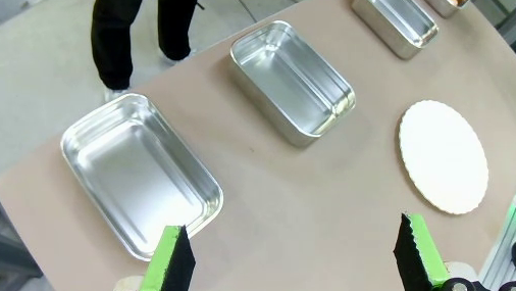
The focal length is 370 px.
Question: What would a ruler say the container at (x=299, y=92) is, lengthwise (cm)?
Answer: My estimate is 18.9 cm.

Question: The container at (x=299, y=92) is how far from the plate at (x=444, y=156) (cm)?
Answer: Around 30.1 cm.

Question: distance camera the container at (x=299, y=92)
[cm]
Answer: Its depth is about 59.2 cm.

